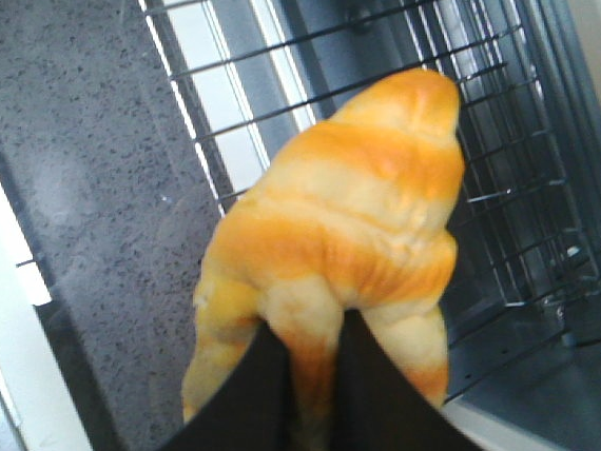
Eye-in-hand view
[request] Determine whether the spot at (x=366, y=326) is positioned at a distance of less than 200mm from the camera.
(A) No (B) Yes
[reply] B
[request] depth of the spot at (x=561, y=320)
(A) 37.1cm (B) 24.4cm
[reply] B
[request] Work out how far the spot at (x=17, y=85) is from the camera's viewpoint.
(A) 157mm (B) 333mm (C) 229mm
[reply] C
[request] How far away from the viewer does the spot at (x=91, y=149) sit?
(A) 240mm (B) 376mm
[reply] A
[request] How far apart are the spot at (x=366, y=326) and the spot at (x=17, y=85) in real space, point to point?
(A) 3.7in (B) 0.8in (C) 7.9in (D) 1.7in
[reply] C
